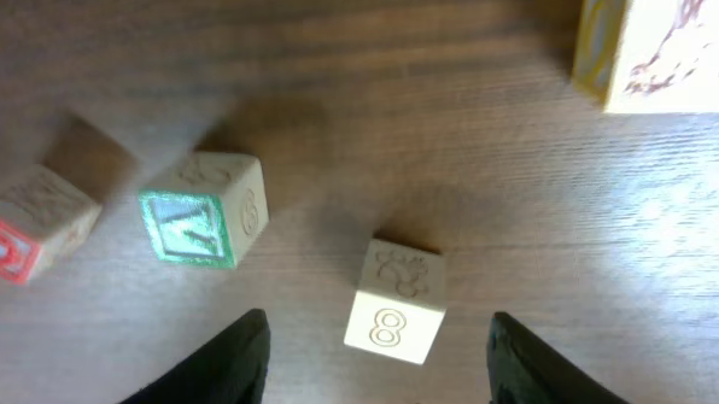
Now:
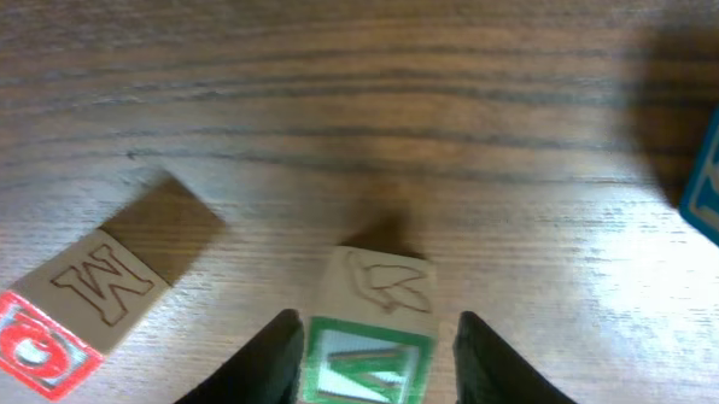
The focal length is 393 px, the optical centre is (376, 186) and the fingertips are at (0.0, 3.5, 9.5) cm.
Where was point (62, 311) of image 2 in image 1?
[6, 217]
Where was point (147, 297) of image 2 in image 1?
[78, 209]
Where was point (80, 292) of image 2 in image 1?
[20, 205]
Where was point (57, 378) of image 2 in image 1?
[14, 265]
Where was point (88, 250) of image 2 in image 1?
[26, 177]
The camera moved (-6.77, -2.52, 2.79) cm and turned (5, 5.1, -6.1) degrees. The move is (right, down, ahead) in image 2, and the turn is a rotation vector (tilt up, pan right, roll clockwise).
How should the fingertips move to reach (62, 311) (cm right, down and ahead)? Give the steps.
Match in image 1: (6, 217)
Lens distortion: small
Corrected for the turn = (6, 217) rotated by (-5, -5.1, 6.1) degrees = (-72, 211)
Disparity in x = -72 - 62 = -134 px
Pixels from centre = -72 - 376 = -448 px
Depth = (focal length · move right - pixels from centre · move ahead) / disparity = (393 · (-6.77) - (-448) · 2.79) / (-134) = (-2660.61 - (-1249.92)) / (-134) = -1410.69 / (-134) = 10.5 cm
Right of the camera = (x - centre x) · depth / focal length = (62 - 376) · 10.5 / 393 = -8.4 cm
Down from the camera = (y - centre y) · depth / focal length = (311 - 186) · 10.5 / 393 = 3.3 cm
From the fingertips = (right, down, depth) - fingertips = (-8.4, 3.3, 10.5) - (0.0, 3.5, 9.5) = (-8.4, -0.2, 1.0) cm
Between the fingers? no
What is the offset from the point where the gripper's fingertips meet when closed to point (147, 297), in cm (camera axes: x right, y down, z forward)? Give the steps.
Match in image 1: (78, 209)
Lens distortion: small
Corrected for the turn = (78, 209) rotated by (-5, -5.1, 6.1) degrees = (14, 210)
Disparity in x = 14 - 147 = -133 px
Pixels from centre = 14 - 376 = -362 px
Depth = (focal length · move right - pixels from centre · move ahead) / disparity = (393 · (-6.77) - (-362) · 2.79) / (-133) = (-2660.61 - (-1009.98)) / (-133) = -1650.63 / (-133) = 12.4 cm
Right of the camera = (x - centre x) · depth / focal length = (147 - 376) · 12.4 / 393 = -7.2 cm
Down from the camera = (y - centre y) · depth / focal length = (297 - 186) · 12.4 / 393 = 3.5 cm
From the fingertips = (right, down, depth) - fingertips = (-7.2, 3.5, 12.4) - (0.0, 3.5, 9.5) = (-7.2, 0.0, 2.9) cm
Between the fingers? no
